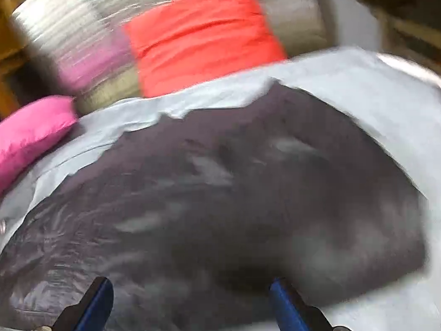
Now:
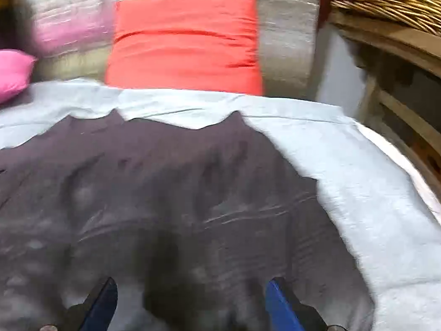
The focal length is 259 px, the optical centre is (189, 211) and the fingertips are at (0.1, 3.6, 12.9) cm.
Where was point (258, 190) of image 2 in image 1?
[310, 139]
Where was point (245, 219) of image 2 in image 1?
[305, 166]
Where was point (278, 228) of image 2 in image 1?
[333, 164]
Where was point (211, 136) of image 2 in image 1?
[258, 108]
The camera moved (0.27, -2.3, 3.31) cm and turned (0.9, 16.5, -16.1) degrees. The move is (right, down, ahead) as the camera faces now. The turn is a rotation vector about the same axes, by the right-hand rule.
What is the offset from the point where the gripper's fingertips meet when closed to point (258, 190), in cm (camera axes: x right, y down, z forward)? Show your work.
Match in image 1: (310, 139)
Lens distortion: too large to triangulate
Depth by eye ≈ 21.9 cm
Right of the camera ≈ 6.0 cm
Down from the camera ≈ -1.8 cm
From the fingertips = (right, down, depth) − fingertips = (6.0, -1.8, 21.9) − (0.1, 3.6, 12.9) = (5.9, -5.4, 9.0) cm
Between the fingers? no
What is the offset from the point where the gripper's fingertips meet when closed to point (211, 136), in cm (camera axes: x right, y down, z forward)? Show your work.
Match in image 1: (258, 108)
Lens distortion: too large to triangulate
Depth by eye ≈ 29.7 cm
Right of the camera ≈ 2.6 cm
Down from the camera ≈ -8.8 cm
From the fingertips = (right, down, depth) − fingertips = (2.6, -8.8, 29.7) − (0.1, 3.6, 12.9) = (2.5, -12.4, 16.8) cm
Between the fingers? no
